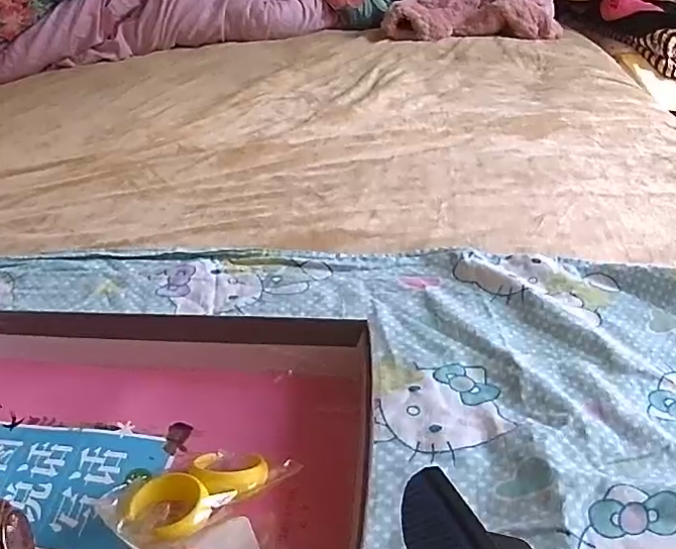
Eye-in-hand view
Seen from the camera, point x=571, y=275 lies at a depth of 17.6 in.
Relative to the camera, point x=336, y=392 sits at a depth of 13.7 in.
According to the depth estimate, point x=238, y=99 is 36.1 in from the camera.
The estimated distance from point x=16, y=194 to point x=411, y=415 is 20.8 in.
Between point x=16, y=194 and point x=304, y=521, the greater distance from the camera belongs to point x=16, y=194.
